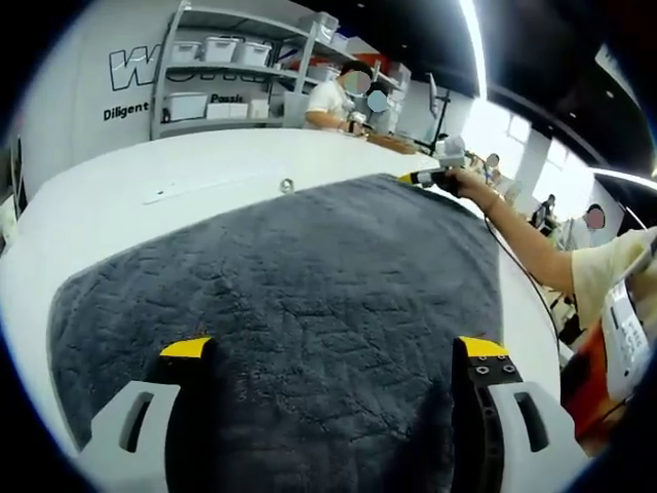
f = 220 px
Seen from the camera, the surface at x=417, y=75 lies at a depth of 397.0 cm.
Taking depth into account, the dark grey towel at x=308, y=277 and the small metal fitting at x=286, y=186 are 20.1 cm apart.
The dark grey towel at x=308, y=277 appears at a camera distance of 18.0 cm.
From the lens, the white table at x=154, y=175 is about 29.3 cm away.
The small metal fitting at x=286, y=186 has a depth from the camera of 33.2 cm.
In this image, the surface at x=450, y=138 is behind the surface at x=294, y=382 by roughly 29.5 cm.
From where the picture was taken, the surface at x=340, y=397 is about 10.3 cm away.
